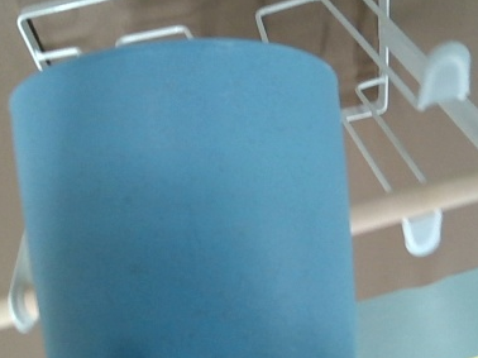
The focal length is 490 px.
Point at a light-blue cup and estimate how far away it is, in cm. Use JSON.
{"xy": [187, 276], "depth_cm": 8.4}
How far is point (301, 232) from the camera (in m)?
0.092
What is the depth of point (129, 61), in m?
0.081
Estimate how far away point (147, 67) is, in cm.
8.1
